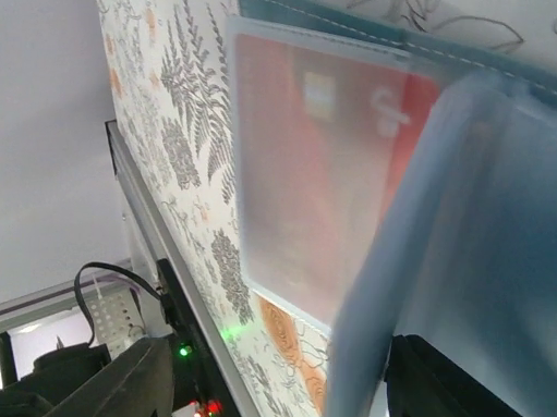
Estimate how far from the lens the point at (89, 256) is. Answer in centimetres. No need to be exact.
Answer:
71
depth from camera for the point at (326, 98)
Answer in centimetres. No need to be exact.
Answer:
11
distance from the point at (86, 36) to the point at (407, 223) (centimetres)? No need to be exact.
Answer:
48
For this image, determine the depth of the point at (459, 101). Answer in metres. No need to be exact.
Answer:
0.08
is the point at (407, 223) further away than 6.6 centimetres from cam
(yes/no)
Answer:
Yes
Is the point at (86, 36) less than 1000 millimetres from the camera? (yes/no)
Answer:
Yes
